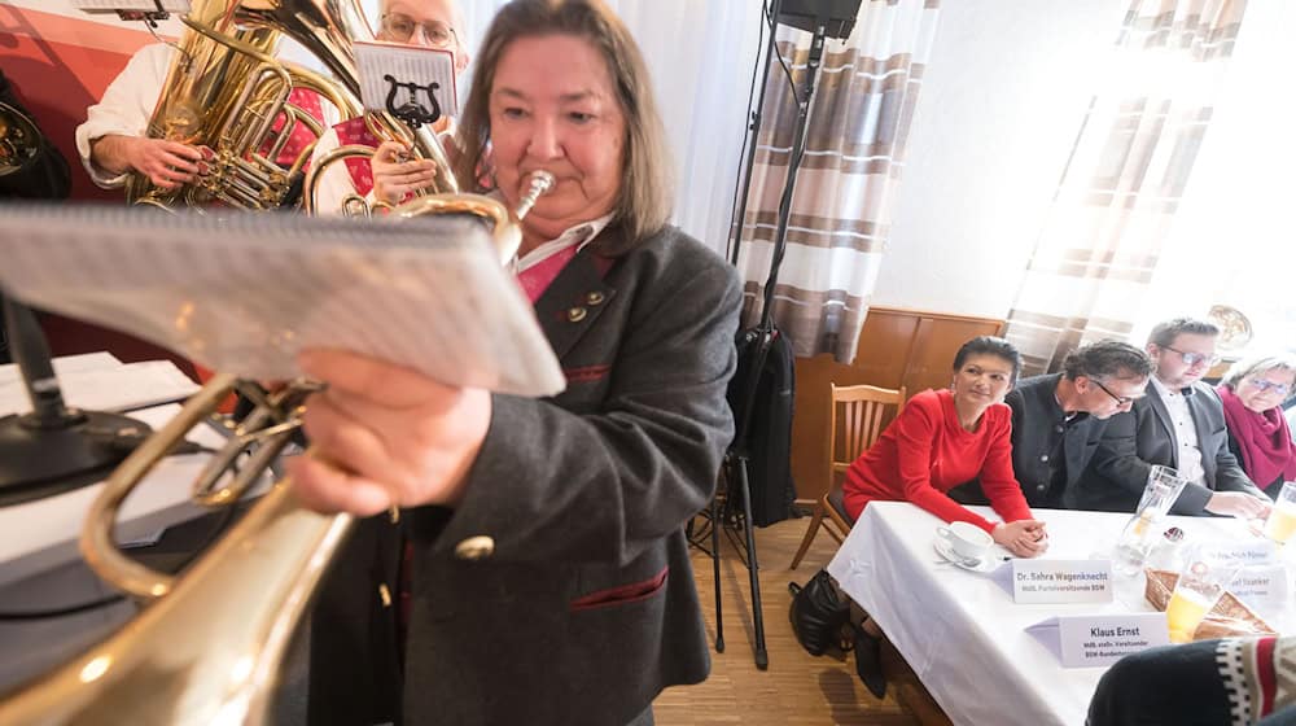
Q: Pick the nearer of the sheet music at pixel column 406, row 73 and the name plate at pixel column 1100, row 637. Return JSON.
A: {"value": "sheet music"}
Q: 2 inches of clearance, enough for the glass of orange juice at pixel column 1198, row 589? Return JSON.
A: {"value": false}
Q: How far do you reckon the glass of orange juice at pixel column 1198, row 589 is from the name plate at pixel column 1100, row 637, in inches? Return JSON.
A: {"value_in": 10.4}
Q: Tell me how long the sheet music at pixel column 406, row 73 is, end to end. [inches] Return JSON.
A: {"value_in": 6.0}
Q: Pick the farther one: the glass of orange juice at pixel column 1198, row 589 or the drinking glass at pixel column 1147, row 519. Return JSON.
A: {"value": "drinking glass"}
